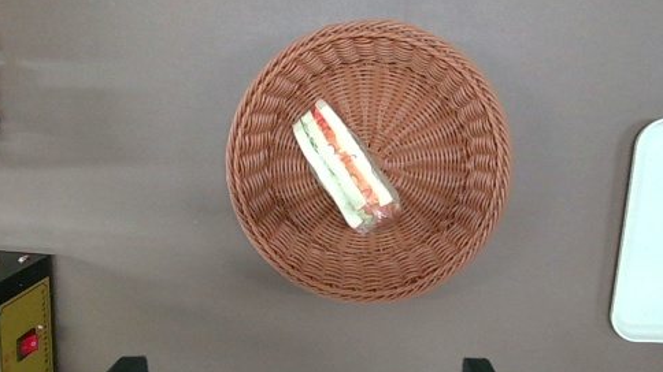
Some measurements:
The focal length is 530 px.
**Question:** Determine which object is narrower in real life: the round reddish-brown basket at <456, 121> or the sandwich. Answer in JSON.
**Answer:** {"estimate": "sandwich"}

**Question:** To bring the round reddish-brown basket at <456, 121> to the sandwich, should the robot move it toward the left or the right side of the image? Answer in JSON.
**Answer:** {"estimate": "left"}

